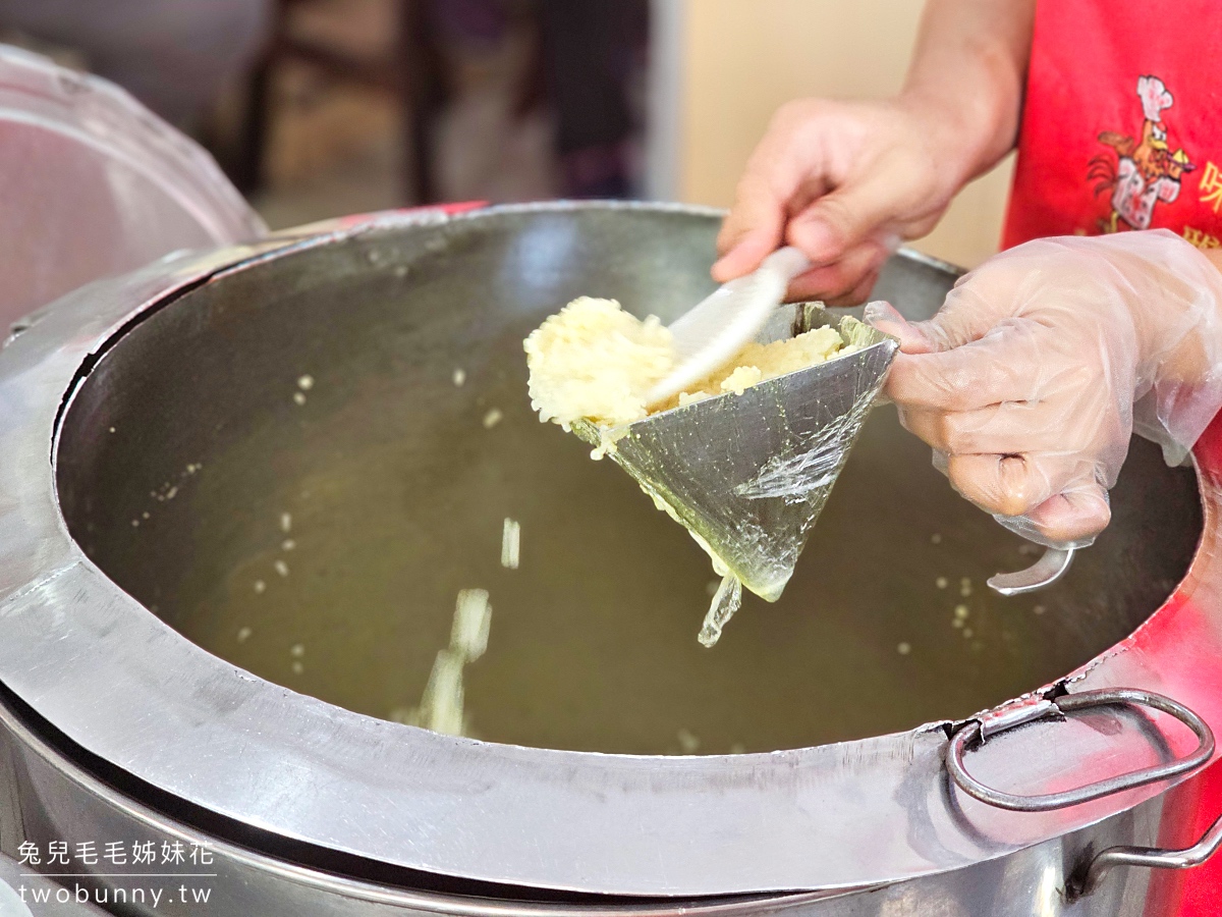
Input: Is the spot at (x=293, y=459) nearer to the point the photo was taken from than the triangular metal scoop at (x=759, y=452)? Write 1 for yes and 0 for no.
Output: 0
Input: The pot handle at (x=1061, y=708) is how far from the camera?
Output: about 60.6 cm
Input: does the spot at (x=212, y=712) exceed 140 cm in distance from the camera
Write 1 for yes and 0 for no.
Output: 0
Input: How far is the pot handle at (x=1061, y=708) from the triangular metal scoop at (x=759, y=452)?
Output: about 16.5 cm
Input: When you look at this picture and think about how far things are from the camera, which would you say is nearer, the spot at (x=560, y=647) or the spot at (x=169, y=486)?
Output: the spot at (x=169, y=486)
